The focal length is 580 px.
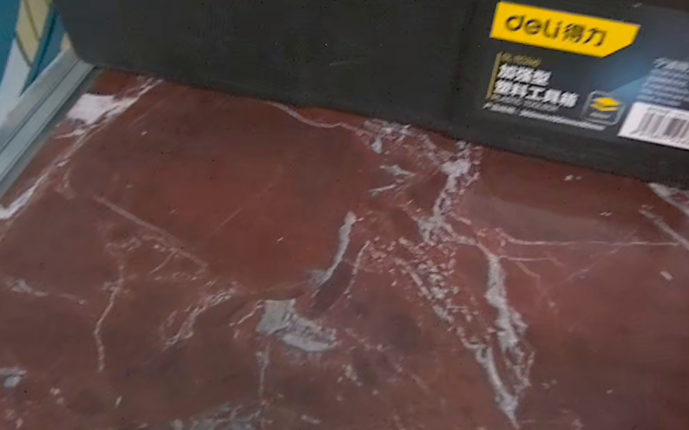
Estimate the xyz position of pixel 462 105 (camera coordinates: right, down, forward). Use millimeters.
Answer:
(55, -48, 267)

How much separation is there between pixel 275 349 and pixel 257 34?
13.0 cm

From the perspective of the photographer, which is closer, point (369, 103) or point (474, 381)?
point (474, 381)

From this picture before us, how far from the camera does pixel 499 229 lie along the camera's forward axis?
0.26m

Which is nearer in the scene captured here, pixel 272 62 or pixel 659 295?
pixel 659 295

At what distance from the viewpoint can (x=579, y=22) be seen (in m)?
0.22

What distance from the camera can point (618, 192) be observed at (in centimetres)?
27.6

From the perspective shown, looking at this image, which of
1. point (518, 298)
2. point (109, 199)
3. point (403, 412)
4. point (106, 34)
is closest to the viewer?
point (403, 412)

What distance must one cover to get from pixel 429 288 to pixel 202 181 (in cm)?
11.3

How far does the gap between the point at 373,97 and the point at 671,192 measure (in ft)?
0.49

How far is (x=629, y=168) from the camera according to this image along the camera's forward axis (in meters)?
0.27

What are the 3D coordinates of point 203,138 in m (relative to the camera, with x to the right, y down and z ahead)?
(-0.069, -0.036, 0.286)

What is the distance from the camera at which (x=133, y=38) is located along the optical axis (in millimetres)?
283

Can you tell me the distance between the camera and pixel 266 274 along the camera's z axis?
24.5 cm

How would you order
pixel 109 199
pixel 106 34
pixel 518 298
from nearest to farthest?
pixel 518 298 → pixel 109 199 → pixel 106 34

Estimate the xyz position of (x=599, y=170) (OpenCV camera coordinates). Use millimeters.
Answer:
(126, -21, 283)

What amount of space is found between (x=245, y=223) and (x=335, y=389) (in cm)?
8.0

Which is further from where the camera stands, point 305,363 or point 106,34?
point 106,34

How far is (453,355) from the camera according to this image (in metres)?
0.23

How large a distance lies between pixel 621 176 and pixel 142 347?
0.749ft

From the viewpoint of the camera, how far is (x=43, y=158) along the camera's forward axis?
275 millimetres

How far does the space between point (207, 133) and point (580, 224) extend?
18.2cm

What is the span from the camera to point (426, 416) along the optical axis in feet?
0.70
